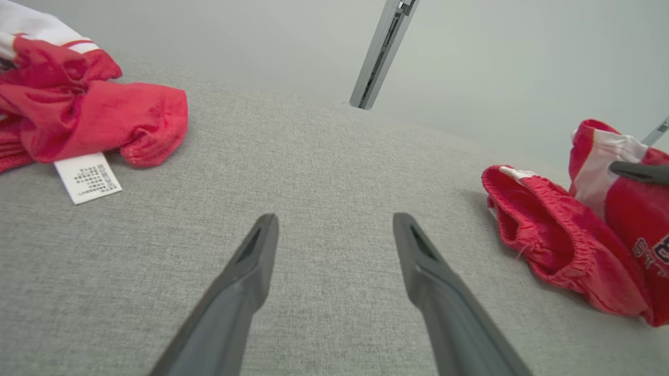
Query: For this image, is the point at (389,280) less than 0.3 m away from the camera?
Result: Yep
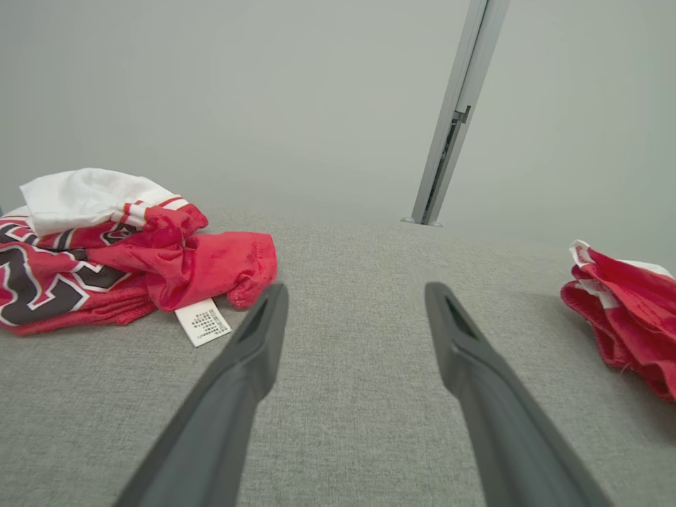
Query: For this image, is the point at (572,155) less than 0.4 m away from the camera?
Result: Nope
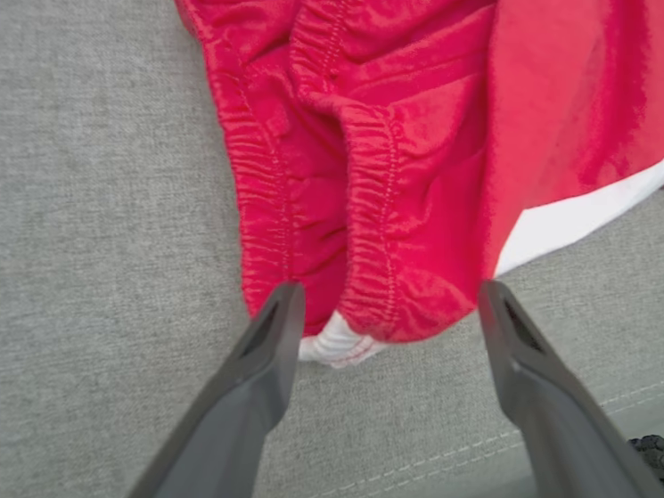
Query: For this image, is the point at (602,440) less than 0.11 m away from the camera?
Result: Yep
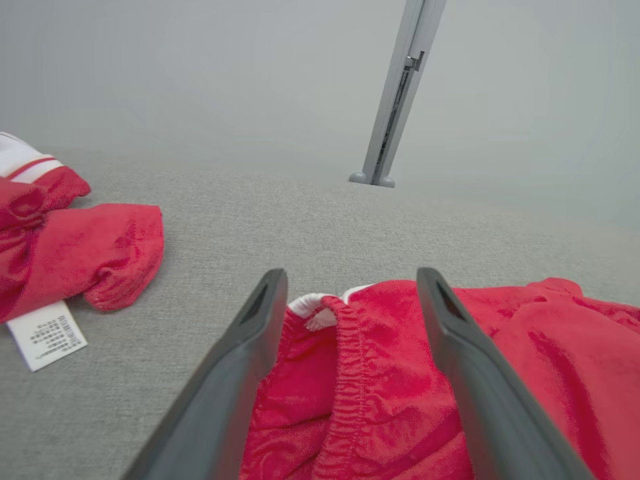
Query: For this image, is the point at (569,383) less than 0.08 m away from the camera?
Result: Nope
